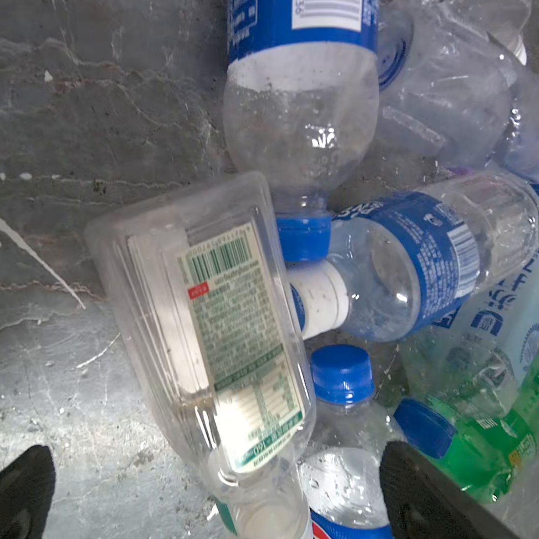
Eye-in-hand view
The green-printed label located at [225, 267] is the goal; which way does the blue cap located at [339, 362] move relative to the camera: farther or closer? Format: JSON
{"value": "closer"}
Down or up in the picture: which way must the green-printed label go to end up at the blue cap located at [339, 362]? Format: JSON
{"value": "down"}
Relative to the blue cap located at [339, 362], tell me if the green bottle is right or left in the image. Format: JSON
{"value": "right"}
